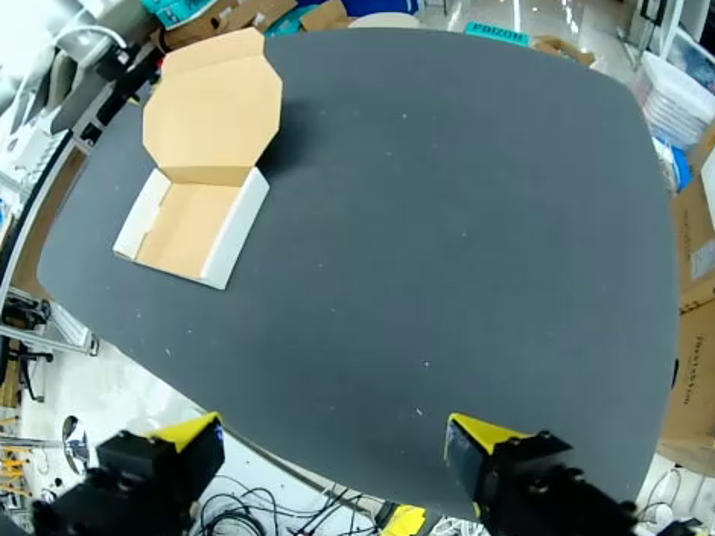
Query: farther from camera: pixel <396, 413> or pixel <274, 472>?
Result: pixel <274, 472>
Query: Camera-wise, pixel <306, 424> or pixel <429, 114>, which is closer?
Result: pixel <306, 424>
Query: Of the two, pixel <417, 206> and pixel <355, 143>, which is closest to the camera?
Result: pixel <417, 206>
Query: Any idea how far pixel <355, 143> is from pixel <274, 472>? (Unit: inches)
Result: 37.7 in
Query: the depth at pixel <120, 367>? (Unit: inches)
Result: 48.4 in
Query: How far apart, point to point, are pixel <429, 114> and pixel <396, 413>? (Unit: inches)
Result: 14.0 in
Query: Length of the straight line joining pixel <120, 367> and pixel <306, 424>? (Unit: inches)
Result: 60.3 in
